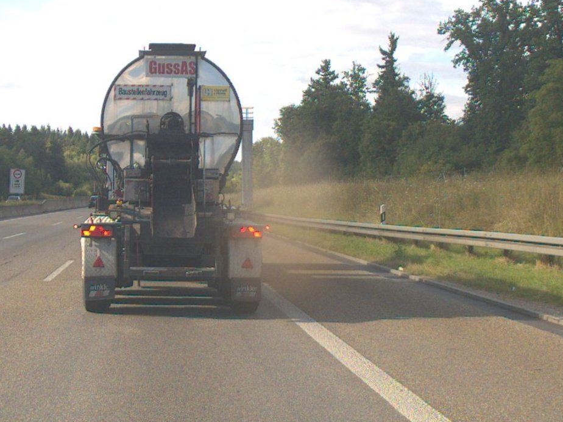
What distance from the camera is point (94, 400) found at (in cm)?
739

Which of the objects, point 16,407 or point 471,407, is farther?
point 471,407

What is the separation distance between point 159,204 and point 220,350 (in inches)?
141

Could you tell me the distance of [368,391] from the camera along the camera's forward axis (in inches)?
319

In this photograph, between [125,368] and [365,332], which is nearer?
[125,368]

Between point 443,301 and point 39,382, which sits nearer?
point 39,382

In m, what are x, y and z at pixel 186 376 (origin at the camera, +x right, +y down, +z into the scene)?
(-0.83, 1.38, 8.60)

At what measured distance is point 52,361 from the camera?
9226 millimetres

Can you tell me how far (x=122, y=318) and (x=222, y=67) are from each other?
3580mm

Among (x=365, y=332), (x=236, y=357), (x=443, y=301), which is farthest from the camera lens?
(x=443, y=301)

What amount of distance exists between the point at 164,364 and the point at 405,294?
26.6 ft

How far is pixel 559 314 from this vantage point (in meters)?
14.0

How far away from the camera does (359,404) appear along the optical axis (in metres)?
7.67

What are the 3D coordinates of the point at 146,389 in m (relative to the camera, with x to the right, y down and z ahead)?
(-1.10, 1.39, 7.97)

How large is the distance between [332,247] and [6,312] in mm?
18277

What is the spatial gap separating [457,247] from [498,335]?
533 inches

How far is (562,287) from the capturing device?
15.9 metres

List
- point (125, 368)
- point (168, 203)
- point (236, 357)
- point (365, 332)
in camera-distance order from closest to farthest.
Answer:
point (125, 368), point (236, 357), point (365, 332), point (168, 203)

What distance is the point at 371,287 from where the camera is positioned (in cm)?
1778

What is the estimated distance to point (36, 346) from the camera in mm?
10083

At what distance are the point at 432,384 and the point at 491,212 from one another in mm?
24122

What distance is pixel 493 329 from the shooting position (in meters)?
12.4

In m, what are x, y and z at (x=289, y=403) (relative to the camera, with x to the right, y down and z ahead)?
(0.06, 1.40, 7.59)
